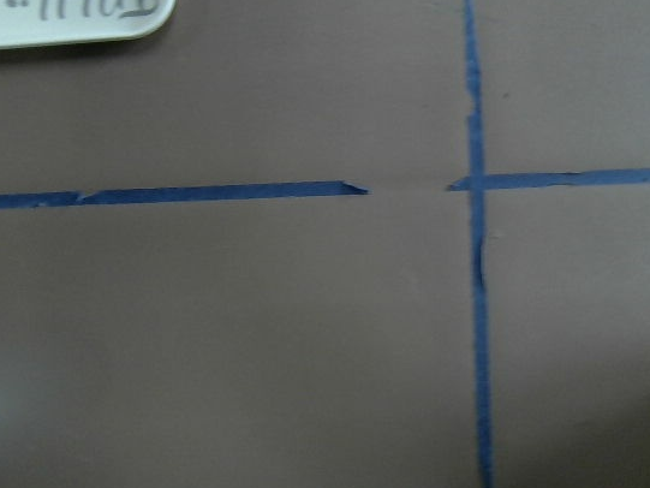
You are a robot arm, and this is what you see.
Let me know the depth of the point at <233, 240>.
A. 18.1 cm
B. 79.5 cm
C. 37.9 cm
C

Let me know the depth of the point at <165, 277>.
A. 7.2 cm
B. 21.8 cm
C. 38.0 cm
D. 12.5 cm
C

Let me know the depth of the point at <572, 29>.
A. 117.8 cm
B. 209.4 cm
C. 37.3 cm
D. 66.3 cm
C

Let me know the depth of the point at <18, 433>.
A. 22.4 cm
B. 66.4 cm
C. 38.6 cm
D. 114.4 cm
C

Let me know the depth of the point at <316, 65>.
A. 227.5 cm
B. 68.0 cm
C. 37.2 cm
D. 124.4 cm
C

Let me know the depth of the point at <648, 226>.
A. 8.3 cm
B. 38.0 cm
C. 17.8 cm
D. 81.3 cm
B

